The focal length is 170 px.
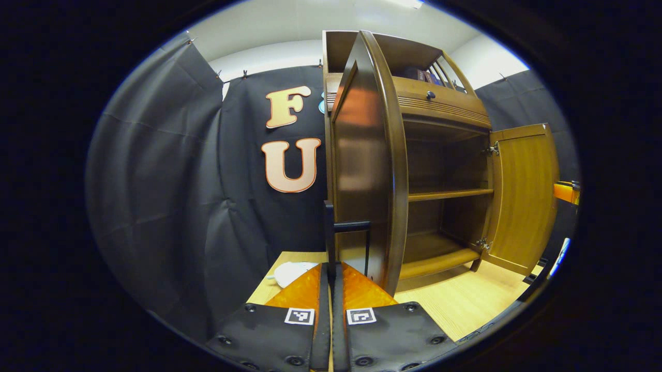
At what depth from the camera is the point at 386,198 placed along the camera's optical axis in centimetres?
11.4

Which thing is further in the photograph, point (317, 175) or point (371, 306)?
point (317, 175)

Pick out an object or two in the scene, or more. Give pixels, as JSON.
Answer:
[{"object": "light wood floor", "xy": [466, 299]}]

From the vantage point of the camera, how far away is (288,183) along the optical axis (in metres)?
0.885

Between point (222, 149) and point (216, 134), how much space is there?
0.387ft

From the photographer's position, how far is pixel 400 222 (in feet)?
0.355

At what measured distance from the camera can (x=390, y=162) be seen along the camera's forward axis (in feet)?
0.352

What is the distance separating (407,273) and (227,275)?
94.6 centimetres

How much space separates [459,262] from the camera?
15.76 inches

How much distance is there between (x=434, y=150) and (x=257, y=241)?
1.168m

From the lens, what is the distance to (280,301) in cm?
7.0

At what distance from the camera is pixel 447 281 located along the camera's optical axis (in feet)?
1.352

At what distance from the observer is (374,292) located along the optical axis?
3.20 inches

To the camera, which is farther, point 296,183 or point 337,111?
point 296,183

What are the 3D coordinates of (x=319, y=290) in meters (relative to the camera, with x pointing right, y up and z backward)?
(-0.007, -0.075, -0.088)

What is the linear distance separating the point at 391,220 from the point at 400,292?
545 mm

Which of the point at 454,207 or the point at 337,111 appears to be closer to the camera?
the point at 337,111

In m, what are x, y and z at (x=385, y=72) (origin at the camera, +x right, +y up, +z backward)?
(0.046, 0.110, -0.101)
